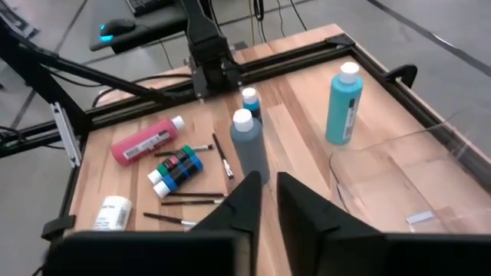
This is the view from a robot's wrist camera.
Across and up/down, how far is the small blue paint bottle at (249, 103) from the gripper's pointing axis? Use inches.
It's 0.1in left and 2.0in down in the gripper's frame.
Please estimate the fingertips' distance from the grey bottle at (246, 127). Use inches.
Close to 9.8in.
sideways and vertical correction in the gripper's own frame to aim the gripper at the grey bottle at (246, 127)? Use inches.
To center the grey bottle at (246, 127) on the tool axis, the gripper moves 0.4in left and 2.1in down.
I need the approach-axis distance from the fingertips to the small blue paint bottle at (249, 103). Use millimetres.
390mm along the approach axis.
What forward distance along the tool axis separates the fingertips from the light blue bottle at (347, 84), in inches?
I'd say 12.0in.
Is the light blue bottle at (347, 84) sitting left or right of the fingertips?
Easy: right.
